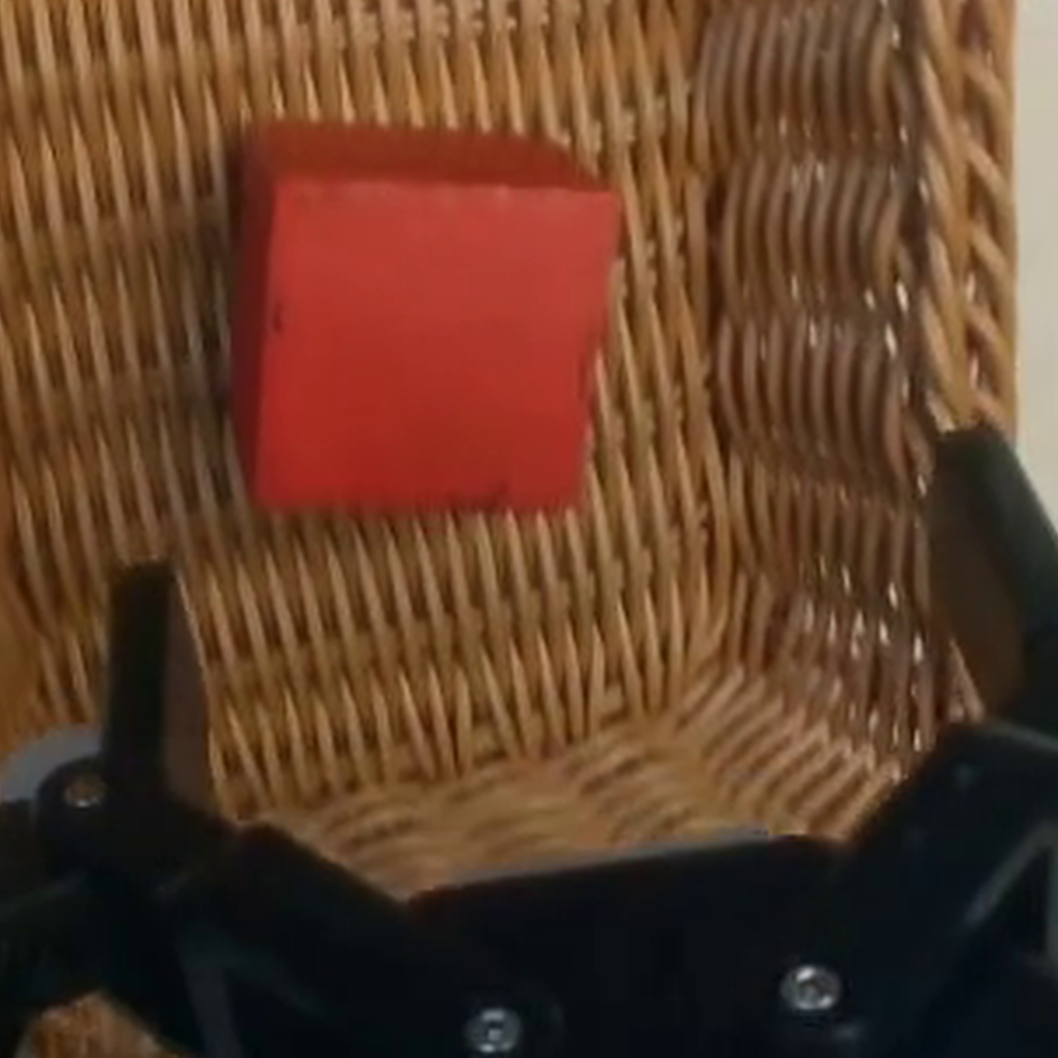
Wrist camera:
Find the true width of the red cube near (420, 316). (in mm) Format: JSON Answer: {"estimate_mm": 57}
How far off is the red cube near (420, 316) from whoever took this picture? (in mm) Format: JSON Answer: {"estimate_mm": 320}
